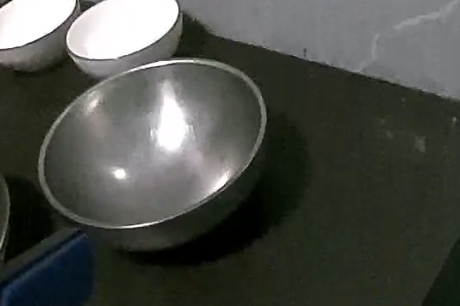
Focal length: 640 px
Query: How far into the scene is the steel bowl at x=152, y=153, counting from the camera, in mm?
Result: 372 millimeters.
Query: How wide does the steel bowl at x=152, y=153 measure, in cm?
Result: 12.4 centimeters.
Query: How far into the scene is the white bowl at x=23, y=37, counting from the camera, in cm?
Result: 49.8 centimeters.
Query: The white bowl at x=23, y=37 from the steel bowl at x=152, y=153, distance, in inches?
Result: 8.1 inches.
